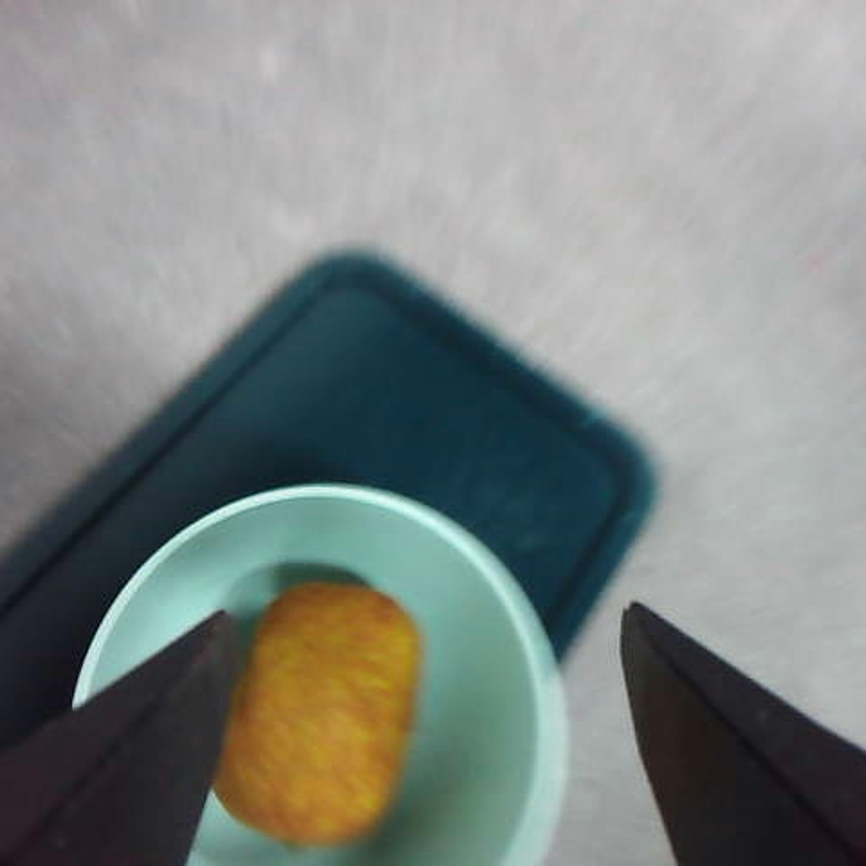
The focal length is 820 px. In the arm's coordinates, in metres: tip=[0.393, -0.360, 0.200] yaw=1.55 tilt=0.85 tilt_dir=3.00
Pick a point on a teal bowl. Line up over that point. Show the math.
Teal bowl: pixel (480, 794)
Where the gripper would land: (380, 736)
Offset right in the picture ≈ 0.030 m
Offset up in the picture ≈ -0.013 m
Picture right, in the arm's axes = (cos(yaw), sin(yaw)) = (cos(1.55), sin(1.55)) = (0.021, 1.000)
Picture up, in the arm's axes = (-sin(yaw), cos(yaw)) = (-1.000, 0.021)
Move = offset right × picture right + offset up × picture up = 0.030 × (0.021, 1.000) + (-0.013) × (-1.000, 0.021) = (0.014, 0.030) m
Target = tip + move = (0.393, -0.360) + (0.014, 0.030) = (0.407, -0.330) m
Distance to move = √(0.014² + 0.030²) = 0.033 m
Lined up before the move (within 0.02 m)? 0.033 ≥ 0.02, so no
